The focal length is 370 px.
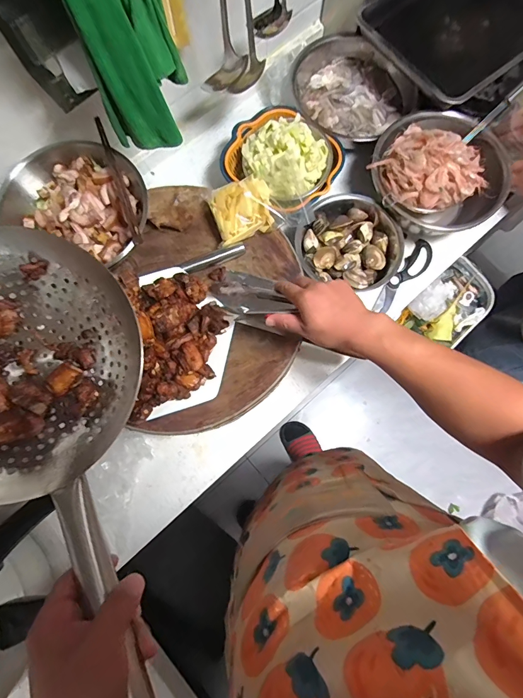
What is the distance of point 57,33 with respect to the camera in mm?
428

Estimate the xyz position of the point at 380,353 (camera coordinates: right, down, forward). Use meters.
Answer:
(0.150, 0.005, 0.468)

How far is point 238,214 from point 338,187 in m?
0.29

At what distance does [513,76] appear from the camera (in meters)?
0.77

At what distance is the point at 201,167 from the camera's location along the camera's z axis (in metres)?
0.84

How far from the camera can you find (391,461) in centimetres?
149.2

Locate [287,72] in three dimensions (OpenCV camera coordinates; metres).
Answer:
(0.054, -0.570, 0.765)

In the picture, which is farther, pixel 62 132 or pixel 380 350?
pixel 62 132

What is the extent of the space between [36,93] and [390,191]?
59.4 centimetres

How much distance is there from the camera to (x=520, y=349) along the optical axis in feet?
3.51

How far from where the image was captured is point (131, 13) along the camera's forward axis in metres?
0.41

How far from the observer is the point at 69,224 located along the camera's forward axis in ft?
2.01

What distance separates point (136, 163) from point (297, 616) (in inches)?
32.65

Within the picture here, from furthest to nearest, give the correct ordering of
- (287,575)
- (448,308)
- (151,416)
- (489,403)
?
1. (448,308)
2. (151,416)
3. (489,403)
4. (287,575)

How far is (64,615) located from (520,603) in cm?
32.4

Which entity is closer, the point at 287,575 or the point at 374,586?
the point at 374,586

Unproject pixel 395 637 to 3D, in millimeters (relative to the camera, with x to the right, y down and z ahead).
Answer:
(91, 196, 252)

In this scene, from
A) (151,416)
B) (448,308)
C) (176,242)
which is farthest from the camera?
(448,308)

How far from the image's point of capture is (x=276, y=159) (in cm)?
68.0

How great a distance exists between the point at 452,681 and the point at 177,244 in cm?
67.3

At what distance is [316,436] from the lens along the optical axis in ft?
4.97

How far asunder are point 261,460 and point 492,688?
1294 mm
